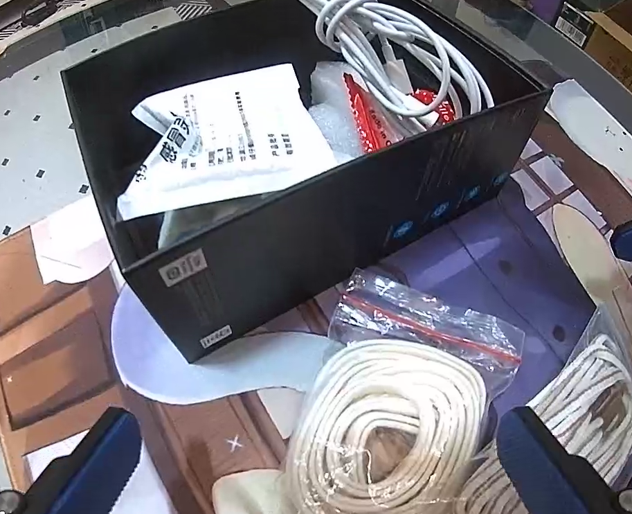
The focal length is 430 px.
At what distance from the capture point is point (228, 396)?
15.4 centimetres

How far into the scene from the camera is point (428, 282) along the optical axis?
0.18 metres

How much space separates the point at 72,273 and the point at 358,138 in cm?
14.7

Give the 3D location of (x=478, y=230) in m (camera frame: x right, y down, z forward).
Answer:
(0.080, -0.014, 0.200)

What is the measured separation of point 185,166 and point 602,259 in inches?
8.28

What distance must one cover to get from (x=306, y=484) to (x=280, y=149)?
107 mm

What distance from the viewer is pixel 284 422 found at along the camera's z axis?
150 millimetres

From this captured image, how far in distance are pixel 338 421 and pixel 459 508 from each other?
51mm

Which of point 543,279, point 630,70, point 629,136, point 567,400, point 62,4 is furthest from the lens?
point 62,4

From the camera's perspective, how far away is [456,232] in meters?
0.20

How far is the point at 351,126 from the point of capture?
7.60 inches

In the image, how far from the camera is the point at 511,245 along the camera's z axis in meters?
0.20

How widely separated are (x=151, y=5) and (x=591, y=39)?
1306 mm

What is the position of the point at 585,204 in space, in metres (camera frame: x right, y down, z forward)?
(0.159, -0.034, 0.215)

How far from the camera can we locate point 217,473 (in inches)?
5.45

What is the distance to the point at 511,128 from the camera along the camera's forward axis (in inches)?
6.24

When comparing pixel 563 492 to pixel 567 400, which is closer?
pixel 563 492

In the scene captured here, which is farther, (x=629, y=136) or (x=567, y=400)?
(x=629, y=136)

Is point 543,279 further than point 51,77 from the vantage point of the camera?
No

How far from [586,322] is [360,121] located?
143 millimetres

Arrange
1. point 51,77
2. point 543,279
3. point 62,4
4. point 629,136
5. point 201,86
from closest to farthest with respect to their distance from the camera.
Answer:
point 201,86
point 543,279
point 629,136
point 51,77
point 62,4

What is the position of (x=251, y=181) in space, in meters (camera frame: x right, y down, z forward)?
(-0.019, -0.023, 0.126)

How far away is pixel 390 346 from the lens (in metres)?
0.15
